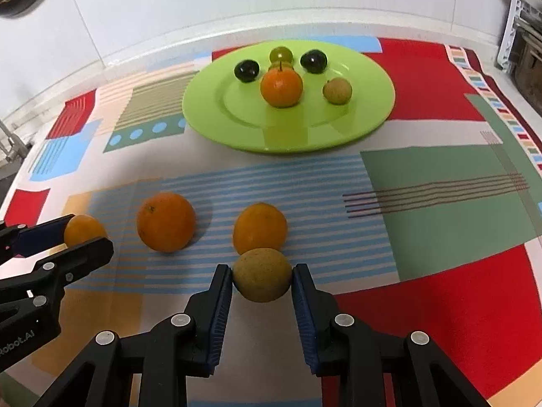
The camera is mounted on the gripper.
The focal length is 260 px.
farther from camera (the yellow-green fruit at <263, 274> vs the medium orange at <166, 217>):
medium orange
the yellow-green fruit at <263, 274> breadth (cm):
2.6
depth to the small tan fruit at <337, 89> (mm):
210
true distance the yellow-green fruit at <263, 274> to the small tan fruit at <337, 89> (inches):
7.1
